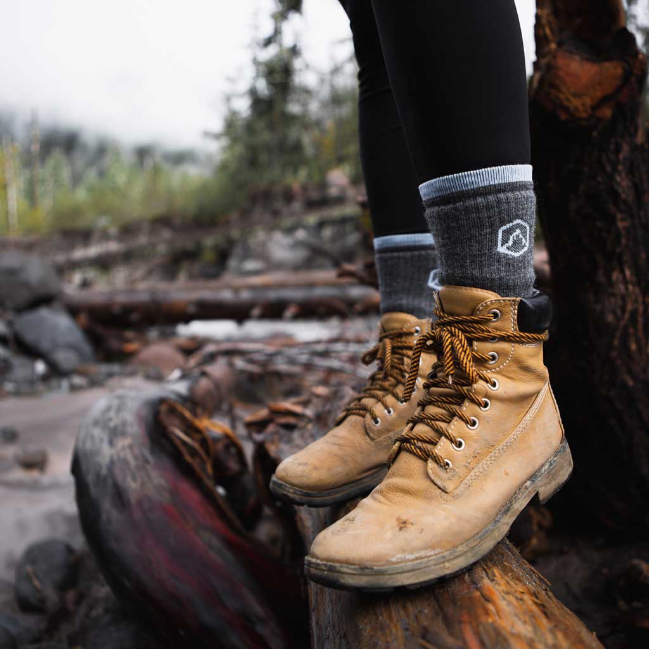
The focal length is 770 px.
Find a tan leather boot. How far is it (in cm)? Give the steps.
Pixel: (459, 450)
Edge pixels: (378, 587), (544, 296)
Size in pixels = sqrt((544 - 378)^2 + (587 - 296)^2) = 335 px
Physical size: about 30.8 cm
Distance from the camera = focal length * physical size / size in pixels = 770 * 30.8 / 335 = 70.8 cm
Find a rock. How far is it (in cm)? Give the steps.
Pixel: (54, 338)
Edge pixels: (18, 315), (91, 362)
Size in pixels = sqrt((91 - 18)^2 + (362 - 315)^2) = 87 px
Physical size: about 34.4 cm
Distance from the camera = focal length * physical size / size in pixels = 770 * 34.4 / 87 = 304.5 cm
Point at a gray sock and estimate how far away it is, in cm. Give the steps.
Pixel: (484, 228)
Edge pixels: (468, 171), (504, 296)
Size in pixels = sqrt((504 - 468)^2 + (296 - 171)^2) = 130 px
Physical size: about 11.9 cm
Distance from the camera = focal length * physical size / size in pixels = 770 * 11.9 / 130 = 70.5 cm
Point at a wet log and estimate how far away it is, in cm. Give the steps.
Pixel: (225, 300)
Edge pixels: (66, 305), (376, 292)
Size in pixels = sqrt((376 - 66)^2 + (305 - 292)^2) = 310 px
Physical size: about 129.2 cm
Distance from the camera = focal length * physical size / size in pixels = 770 * 129.2 / 310 = 320.9 cm
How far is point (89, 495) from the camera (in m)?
0.912
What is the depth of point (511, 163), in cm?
69.6
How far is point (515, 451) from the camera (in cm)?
71.7
